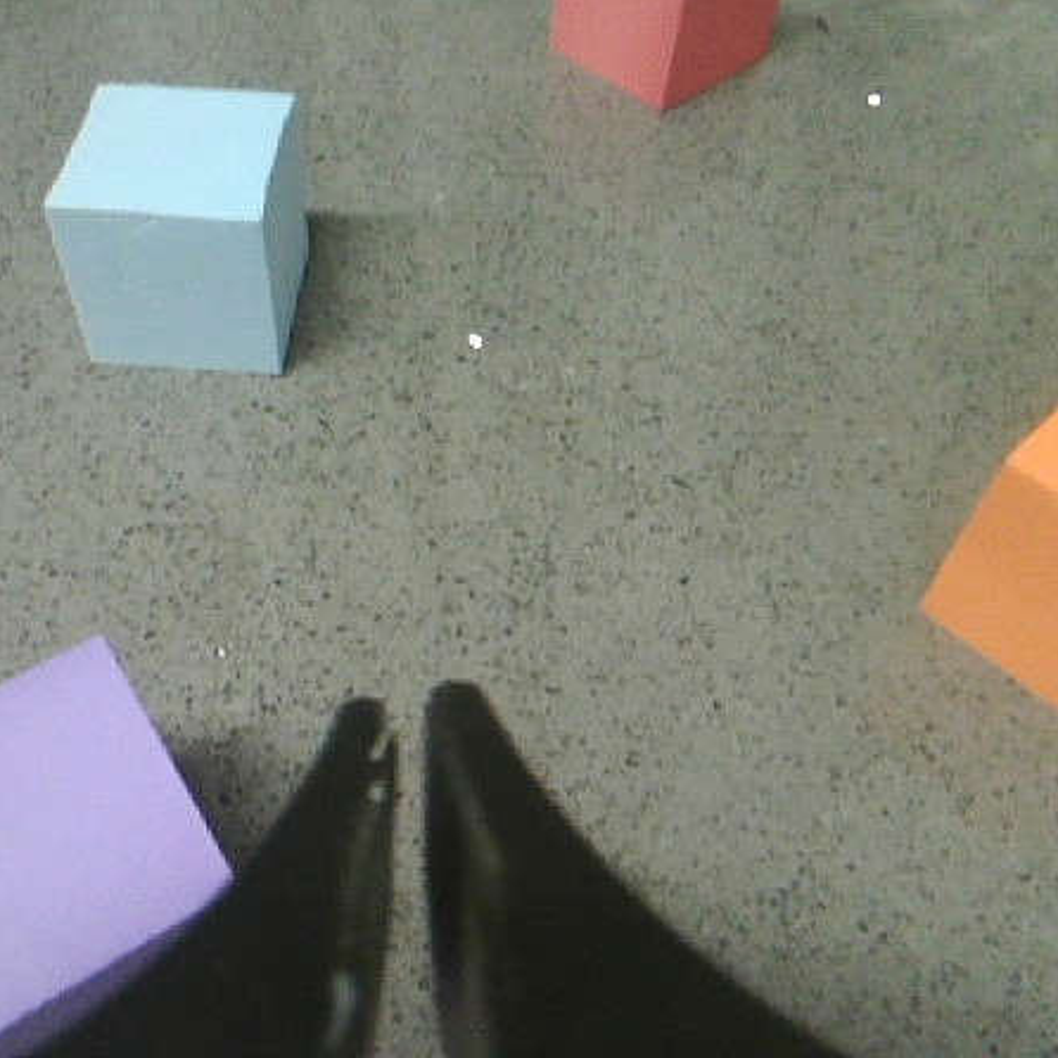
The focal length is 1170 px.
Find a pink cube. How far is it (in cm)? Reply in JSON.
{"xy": [663, 1], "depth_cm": 41.7}
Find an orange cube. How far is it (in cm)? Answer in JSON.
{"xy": [1054, 582], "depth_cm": 26.6}
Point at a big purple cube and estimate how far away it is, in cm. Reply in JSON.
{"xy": [10, 855], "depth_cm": 20.3}
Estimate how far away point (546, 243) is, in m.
0.398
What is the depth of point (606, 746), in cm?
28.1
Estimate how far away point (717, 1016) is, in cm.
6.5
